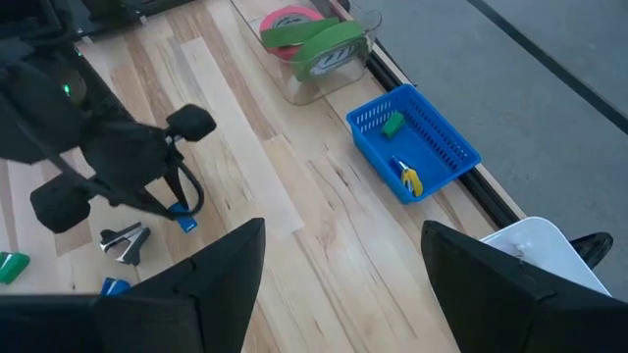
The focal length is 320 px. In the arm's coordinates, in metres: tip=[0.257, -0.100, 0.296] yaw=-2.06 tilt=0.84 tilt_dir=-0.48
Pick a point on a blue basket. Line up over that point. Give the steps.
Blue basket: pixel (428, 143)
Spot straight below the gripper: (324, 311)
Offset right in the picture ≈ 0.155 m
Offset up in the picture ≈ 0.230 m
Picture right, in the arm's axes = (cos(yaw), sin(yaw)) = (cos(-2.06), sin(-2.06)) = (-0.470, -0.883)
Picture up, in the arm's axes = (-sin(yaw), cos(yaw)) = (0.883, -0.470)
Move = offset right × picture right + offset up × picture up = 0.155 × (-0.470, -0.883) + 0.230 × (0.883, -0.470) = (0.130, -0.245) m
Goal = tip + move = (0.257, -0.100) + (0.130, -0.245) = (0.387, -0.345) m
Length of the move = √(0.130² + (-0.245)²) = 0.277 m
Lined up already (within 0.02 m)? 0.277 ≥ 0.02, so no
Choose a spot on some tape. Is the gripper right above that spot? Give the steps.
Tape: pixel (330, 49)
Spot straight below the gripper: (324, 311)
Offset right in the picture ≈ 0.008 m
Offset up in the picture ≈ 0.318 m
Picture right, in the arm's axes = (cos(yaw), sin(yaw)) = (cos(-2.06), sin(-2.06)) = (-0.470, -0.883)
Picture up, in the arm's axes = (-sin(yaw), cos(yaw)) = (0.883, -0.470)
Move = offset right × picture right + offset up × picture up = 0.008 × (-0.470, -0.883) + 0.318 × (0.883, -0.470) = (0.277, -0.157) m
Goal = tip + move = (0.257, -0.100) + (0.277, -0.157) = (0.534, -0.257) m
Length of the move = √(0.277² + (-0.157)²) = 0.318 m
Lined up (within 0.02 m)? 0.318 ≥ 0.02, so no
